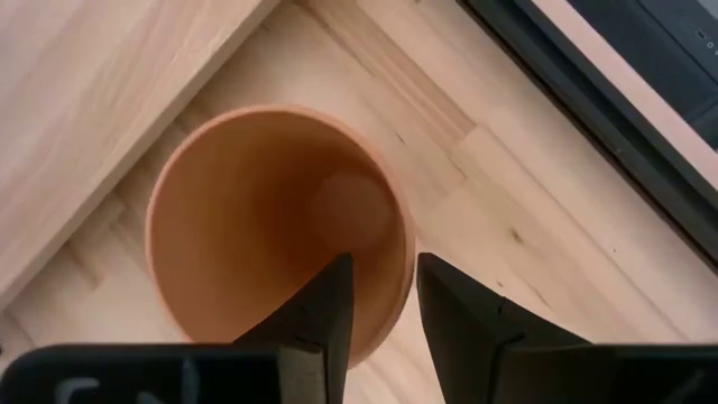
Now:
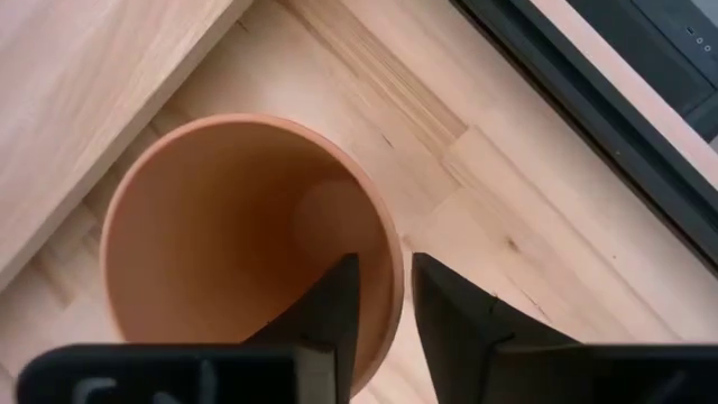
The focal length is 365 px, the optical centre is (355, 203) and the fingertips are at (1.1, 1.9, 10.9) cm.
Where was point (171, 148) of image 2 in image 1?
[199, 141]
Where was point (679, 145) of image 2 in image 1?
[680, 147]
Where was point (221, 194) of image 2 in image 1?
[250, 180]
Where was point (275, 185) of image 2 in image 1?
[296, 174]
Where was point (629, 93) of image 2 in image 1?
[630, 94]
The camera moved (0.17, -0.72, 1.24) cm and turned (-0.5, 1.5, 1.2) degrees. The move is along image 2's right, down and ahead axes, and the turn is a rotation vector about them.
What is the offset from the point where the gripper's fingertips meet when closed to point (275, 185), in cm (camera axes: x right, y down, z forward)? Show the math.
Same point in image 1: (296, 174)
Lens distortion: small
Without the rotation = (296, 174) rotated by (0.5, -1.5, -1.2) degrees = (285, 172)
Parallax in y = 172 - 185 = -13 px
Pixels from centre = 172 - 203 = -31 px
Depth = (focal length * move down - pixels from centre * move ahead) / parallax = (365 * (-0.72) - (-31) * 1.24) / (-13) = (-262.8 - (-38.44)) / (-13) = -224.36 / (-13) = 17.3 cm
Right of the camera = (x - centre x) * depth / focal length = (275 - 355) * 17.3 / 365 = -3.8 cm
Down from the camera = (y - centre y) * depth / focal length = (185 - 203) * 17.3 / 365 = -0.9 cm
Offset = (right, down, depth) - fingertips = (-3.8, -0.9, 17.3) - (1.1, 1.9, 10.9) = (-4.9, -2.8, 6.4) cm
Between the fingers? no
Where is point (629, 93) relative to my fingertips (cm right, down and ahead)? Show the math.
Same point in image 1: (630, 94)
Lens distortion: small
Without the rotation = (630, 94) rotated by (0.5, -1.5, -1.2) degrees = (614, 87)
Parallax in x = 614 - 629 = -15 px
Pixels from centre = 614 - 355 = 259 px
Depth = (focal length * move right - pixels from centre * move ahead) / parallax = (365 * 0.17 - 259 * 1.24) / (-15) = (62.05 - 321.16) / (-15) = -259.11 / (-15) = 17.3 cm
Right of the camera: about 13.2 cm
Down from the camera: about -5.3 cm
Offset = (right, down, depth) - fingertips = (13.2, -5.3, 17.3) - (1.1, 1.9, 10.9) = (12.1, -7.2, 6.4) cm
Between the fingers? no
